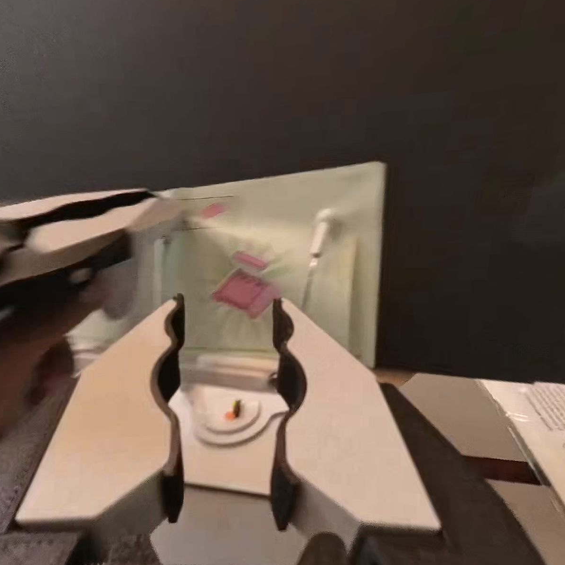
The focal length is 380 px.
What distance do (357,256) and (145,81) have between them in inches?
6.49

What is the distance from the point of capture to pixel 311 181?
0.216 m

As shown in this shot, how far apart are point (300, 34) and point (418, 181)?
96mm

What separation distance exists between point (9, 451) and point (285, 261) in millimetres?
171

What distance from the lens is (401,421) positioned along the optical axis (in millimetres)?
83

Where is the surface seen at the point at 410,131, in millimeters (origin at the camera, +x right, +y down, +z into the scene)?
(58, -68, 202)

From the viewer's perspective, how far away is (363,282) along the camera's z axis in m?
0.210

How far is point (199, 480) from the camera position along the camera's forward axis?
301mm

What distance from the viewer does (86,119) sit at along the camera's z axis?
25.2 cm

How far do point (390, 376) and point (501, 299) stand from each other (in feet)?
0.201

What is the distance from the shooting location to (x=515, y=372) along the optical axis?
0.622 ft

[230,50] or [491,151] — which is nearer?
[491,151]

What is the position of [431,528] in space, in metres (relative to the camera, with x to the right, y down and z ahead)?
(0.024, 0.040, 0.061)

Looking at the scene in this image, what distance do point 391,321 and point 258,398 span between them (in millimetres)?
220

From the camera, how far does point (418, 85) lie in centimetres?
20.0

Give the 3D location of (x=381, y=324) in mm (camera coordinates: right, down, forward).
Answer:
(50, 24, 207)

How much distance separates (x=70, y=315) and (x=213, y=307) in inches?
3.40

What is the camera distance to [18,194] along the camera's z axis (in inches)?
10.67

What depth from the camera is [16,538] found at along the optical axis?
50 millimetres
